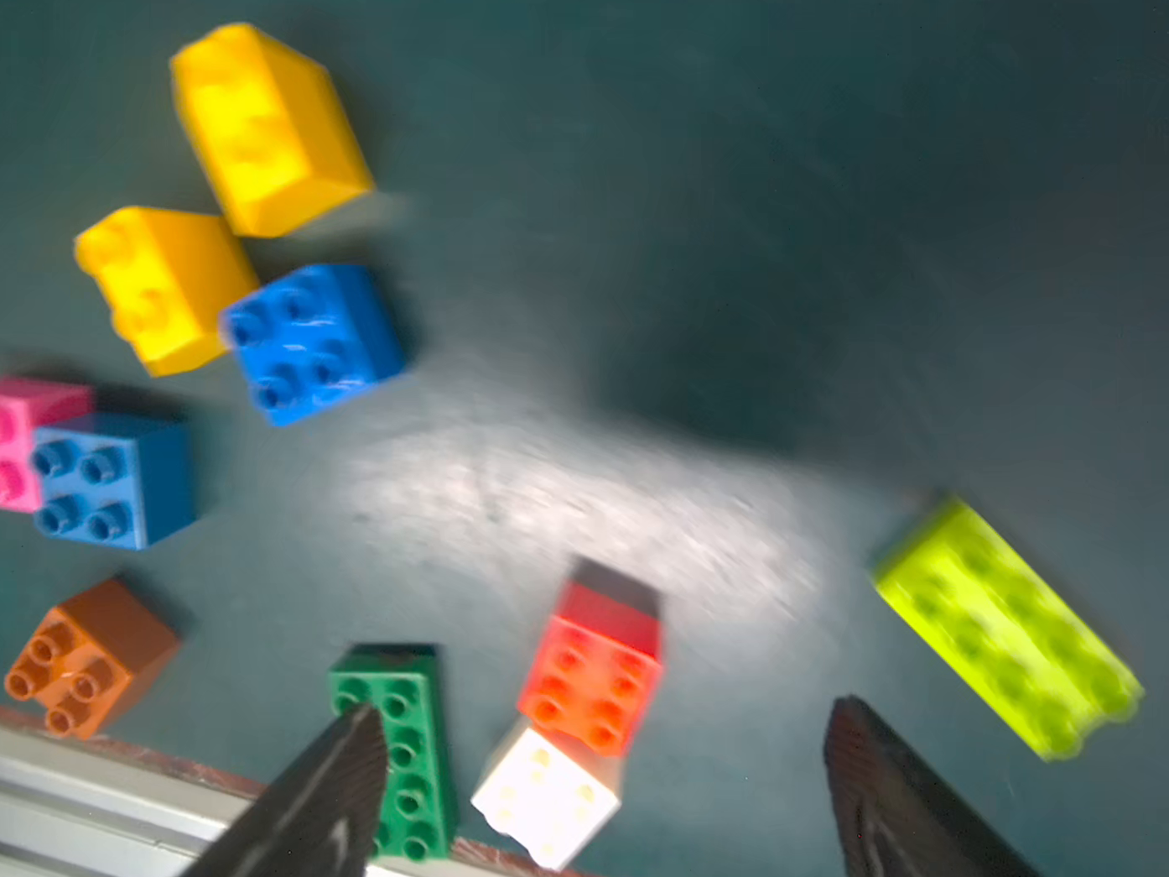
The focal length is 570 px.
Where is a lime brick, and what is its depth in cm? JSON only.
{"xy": [1005, 629], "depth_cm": 14.9}
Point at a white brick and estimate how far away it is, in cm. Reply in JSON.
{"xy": [548, 797], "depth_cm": 16.9}
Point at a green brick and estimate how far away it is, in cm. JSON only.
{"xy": [406, 759], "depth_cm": 18.3}
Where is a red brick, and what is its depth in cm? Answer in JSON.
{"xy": [594, 676], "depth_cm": 15.8}
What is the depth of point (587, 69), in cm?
14.3
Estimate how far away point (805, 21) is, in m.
0.135
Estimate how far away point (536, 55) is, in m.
0.144
